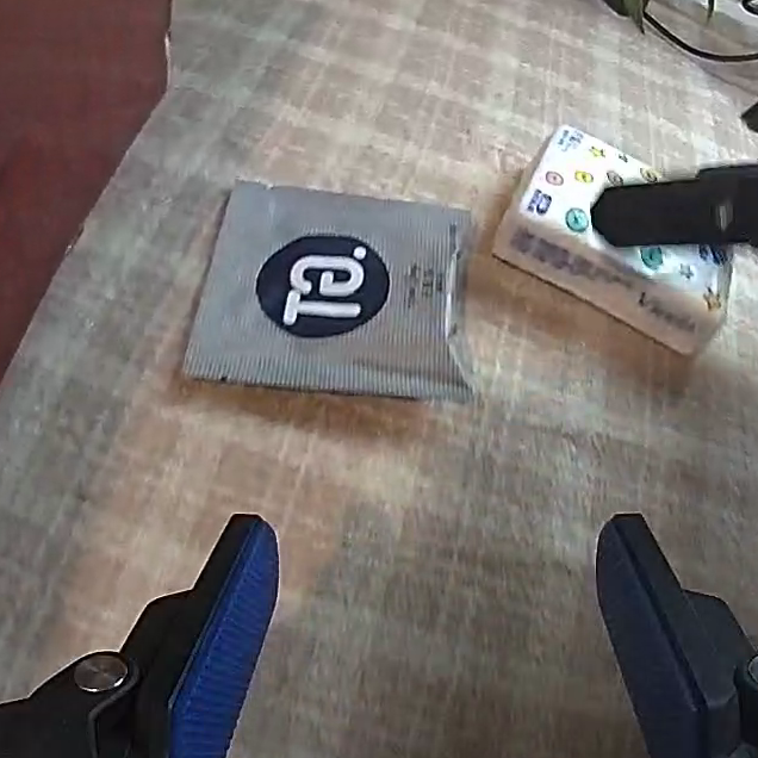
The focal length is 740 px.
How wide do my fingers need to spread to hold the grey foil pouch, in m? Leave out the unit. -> 0.072
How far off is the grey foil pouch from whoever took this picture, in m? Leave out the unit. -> 0.202
